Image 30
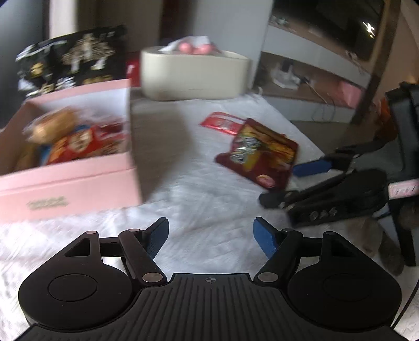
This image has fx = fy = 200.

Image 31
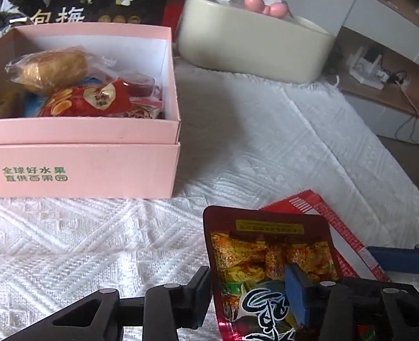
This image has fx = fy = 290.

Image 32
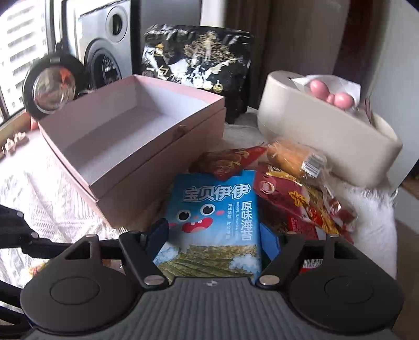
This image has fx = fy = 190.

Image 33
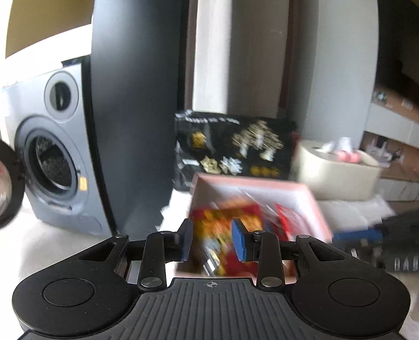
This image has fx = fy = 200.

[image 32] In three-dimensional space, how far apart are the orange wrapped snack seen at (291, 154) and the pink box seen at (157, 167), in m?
0.149
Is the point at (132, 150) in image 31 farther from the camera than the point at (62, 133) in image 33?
no
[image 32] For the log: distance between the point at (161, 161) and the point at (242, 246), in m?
0.111
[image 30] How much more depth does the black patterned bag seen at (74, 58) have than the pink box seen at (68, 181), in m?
0.111
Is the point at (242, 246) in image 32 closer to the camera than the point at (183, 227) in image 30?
yes
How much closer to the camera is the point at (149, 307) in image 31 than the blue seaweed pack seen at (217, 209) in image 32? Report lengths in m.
0.082
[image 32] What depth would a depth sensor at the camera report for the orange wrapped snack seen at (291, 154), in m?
0.215
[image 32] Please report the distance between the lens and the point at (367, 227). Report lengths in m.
0.192
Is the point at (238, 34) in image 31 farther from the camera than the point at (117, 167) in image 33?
no
